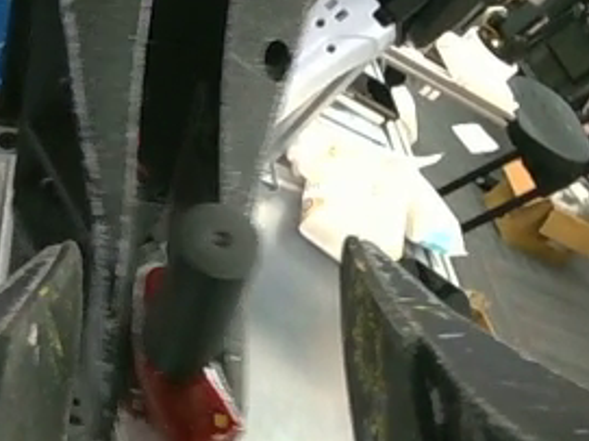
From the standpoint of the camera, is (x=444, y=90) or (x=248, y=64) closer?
(x=248, y=64)

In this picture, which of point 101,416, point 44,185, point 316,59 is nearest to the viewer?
point 101,416

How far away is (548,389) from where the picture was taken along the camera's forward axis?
88 mm

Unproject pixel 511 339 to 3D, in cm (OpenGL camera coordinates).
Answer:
(68.7, -37.6, -283.0)

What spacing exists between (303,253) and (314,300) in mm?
61

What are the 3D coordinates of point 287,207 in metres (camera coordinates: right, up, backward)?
(-0.009, 0.015, -0.942)

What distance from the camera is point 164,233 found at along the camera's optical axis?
0.596 feet

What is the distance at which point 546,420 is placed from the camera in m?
0.08

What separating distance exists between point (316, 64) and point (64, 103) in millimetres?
359

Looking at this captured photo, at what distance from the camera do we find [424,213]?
1.06 m

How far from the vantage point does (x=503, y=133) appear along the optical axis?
3.79 meters

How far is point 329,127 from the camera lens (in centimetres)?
110.5

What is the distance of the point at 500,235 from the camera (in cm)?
331.0

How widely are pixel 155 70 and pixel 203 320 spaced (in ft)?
0.22

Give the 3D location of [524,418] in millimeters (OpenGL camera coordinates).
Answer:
(20, -17, -78)

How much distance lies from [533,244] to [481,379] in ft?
11.08

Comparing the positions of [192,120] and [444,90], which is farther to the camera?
[444,90]

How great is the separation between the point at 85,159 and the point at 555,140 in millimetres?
2007

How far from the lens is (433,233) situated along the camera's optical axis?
1065mm

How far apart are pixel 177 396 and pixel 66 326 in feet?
0.12

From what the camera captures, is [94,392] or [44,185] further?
[44,185]

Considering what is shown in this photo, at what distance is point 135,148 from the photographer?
17.4 cm

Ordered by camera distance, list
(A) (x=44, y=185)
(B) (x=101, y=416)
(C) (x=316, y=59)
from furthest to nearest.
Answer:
(C) (x=316, y=59), (A) (x=44, y=185), (B) (x=101, y=416)
